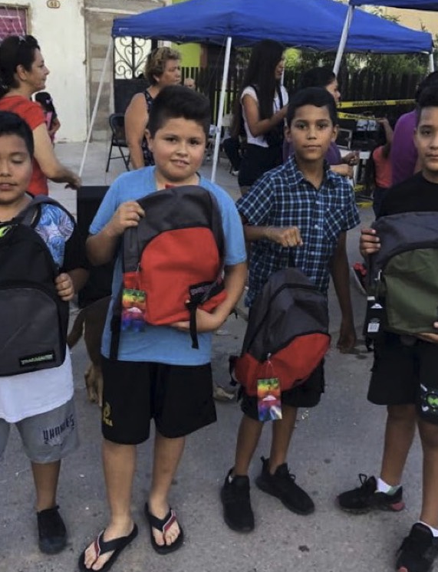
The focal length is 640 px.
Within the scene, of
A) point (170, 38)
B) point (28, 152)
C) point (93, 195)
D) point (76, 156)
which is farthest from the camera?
point (76, 156)

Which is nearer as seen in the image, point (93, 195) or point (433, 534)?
point (433, 534)

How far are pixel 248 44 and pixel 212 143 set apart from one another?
2589 mm

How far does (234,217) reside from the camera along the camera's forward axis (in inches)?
80.9

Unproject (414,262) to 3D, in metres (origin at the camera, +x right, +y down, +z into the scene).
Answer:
(0.60, -0.07, 1.98)

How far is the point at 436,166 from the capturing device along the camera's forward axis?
210cm

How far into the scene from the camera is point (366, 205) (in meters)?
7.97

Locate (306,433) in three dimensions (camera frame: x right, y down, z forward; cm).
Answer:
(42, 71, 310)

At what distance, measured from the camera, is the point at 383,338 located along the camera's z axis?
7.33ft

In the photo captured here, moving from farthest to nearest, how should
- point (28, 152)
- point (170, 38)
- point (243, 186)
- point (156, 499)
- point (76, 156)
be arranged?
point (76, 156), point (170, 38), point (243, 186), point (156, 499), point (28, 152)

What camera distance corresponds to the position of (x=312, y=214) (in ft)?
7.80

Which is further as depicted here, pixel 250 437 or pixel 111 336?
pixel 250 437

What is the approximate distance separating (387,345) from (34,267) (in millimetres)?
1222

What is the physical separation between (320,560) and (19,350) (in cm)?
130

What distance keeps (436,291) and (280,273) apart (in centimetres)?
54

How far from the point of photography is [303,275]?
2.29 m

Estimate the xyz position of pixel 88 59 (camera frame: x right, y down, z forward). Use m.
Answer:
(-2.55, -4.42, 12.34)

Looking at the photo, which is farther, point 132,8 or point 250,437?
point 132,8

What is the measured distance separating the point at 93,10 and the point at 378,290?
38.8ft

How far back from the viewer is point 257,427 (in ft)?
7.98

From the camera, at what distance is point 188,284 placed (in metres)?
1.93

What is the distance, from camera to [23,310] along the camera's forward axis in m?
1.82

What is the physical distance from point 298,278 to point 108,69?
1152 cm
